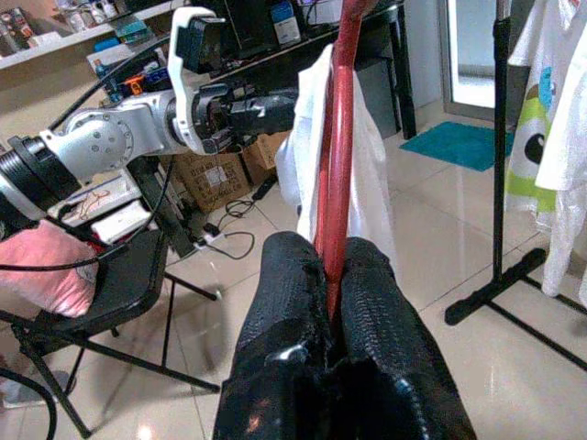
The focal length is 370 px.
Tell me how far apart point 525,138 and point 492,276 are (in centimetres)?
45.7

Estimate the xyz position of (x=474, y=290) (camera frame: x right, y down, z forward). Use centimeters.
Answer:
(53.7, 22.1, 109.5)

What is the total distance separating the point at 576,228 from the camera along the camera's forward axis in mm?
702

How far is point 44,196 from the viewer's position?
0.327 m

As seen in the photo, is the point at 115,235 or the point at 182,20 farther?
the point at 115,235

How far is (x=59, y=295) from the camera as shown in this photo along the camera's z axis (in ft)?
2.974

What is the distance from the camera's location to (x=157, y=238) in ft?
3.606

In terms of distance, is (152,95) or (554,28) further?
(554,28)

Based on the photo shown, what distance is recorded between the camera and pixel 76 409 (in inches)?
45.13

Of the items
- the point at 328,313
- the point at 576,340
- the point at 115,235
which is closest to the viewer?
the point at 328,313

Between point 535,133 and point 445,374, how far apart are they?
0.939 m

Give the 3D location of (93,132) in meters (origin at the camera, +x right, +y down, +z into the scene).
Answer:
(-0.177, -0.074, 0.326)

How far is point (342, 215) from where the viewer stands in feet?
0.264

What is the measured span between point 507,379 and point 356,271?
40.46 inches

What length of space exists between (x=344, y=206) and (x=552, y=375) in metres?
1.061

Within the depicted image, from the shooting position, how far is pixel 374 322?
62 mm

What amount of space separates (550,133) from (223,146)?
538 mm

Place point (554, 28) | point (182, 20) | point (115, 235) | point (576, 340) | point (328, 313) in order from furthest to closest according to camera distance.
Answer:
point (115, 235) → point (576, 340) → point (554, 28) → point (182, 20) → point (328, 313)

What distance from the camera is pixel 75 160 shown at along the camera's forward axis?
32.8cm

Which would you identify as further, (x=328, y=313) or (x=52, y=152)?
(x=52, y=152)

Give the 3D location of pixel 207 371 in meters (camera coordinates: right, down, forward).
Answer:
(-0.257, 0.470, 1.113)

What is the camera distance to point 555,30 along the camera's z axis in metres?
0.698

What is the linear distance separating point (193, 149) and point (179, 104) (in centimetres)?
4.2
